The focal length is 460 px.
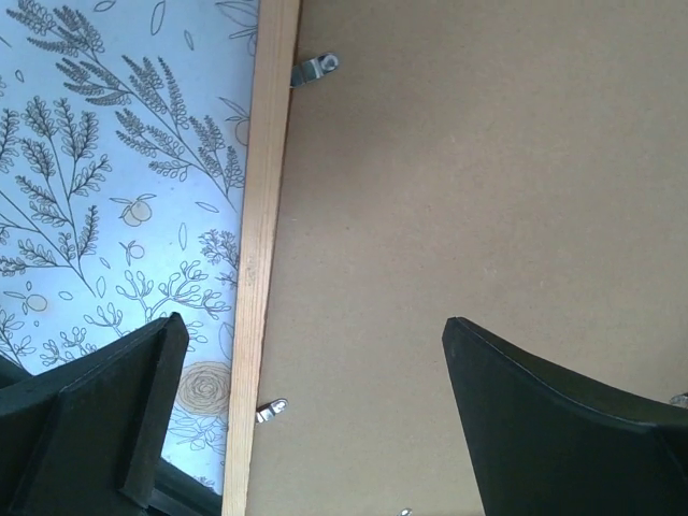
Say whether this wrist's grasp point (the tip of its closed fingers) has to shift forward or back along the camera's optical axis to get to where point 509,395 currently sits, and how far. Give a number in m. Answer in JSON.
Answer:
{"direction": "back", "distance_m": 0.049}

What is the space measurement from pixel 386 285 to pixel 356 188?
5.5 cm

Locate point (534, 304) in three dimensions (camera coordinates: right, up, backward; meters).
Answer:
(0.107, -0.026, -0.265)

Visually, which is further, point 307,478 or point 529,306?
point 307,478

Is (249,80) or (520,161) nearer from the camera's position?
(249,80)

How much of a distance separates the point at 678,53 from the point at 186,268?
25.9 centimetres

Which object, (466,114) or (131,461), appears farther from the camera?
(466,114)

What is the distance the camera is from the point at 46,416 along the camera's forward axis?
0.071 metres

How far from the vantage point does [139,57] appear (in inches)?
7.08

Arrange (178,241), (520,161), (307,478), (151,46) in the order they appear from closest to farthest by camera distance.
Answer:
(151,46), (178,241), (520,161), (307,478)

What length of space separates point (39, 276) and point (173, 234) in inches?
2.58

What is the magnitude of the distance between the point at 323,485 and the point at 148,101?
0.243 metres

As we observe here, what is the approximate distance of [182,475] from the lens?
0.276m

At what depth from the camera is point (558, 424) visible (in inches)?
3.12

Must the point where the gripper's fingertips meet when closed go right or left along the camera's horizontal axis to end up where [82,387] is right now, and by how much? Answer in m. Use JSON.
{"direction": "left", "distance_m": 0.039}

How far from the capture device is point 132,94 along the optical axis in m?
0.185

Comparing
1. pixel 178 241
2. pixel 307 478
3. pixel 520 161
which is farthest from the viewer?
pixel 307 478

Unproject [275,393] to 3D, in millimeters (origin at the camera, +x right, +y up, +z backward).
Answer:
(-39, -76, -257)

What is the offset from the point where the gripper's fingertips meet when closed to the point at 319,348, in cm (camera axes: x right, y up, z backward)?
(-0.4, -2.9, -10.2)

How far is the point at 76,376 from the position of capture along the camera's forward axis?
8.8cm

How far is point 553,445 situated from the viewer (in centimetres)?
8.1

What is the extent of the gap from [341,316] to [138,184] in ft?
0.391

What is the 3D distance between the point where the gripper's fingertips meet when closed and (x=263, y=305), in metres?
0.085

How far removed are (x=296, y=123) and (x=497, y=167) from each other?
0.338 feet

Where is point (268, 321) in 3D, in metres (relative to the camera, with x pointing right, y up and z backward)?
(-0.040, -0.034, -0.241)

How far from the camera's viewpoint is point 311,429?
269mm

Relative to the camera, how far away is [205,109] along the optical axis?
193mm
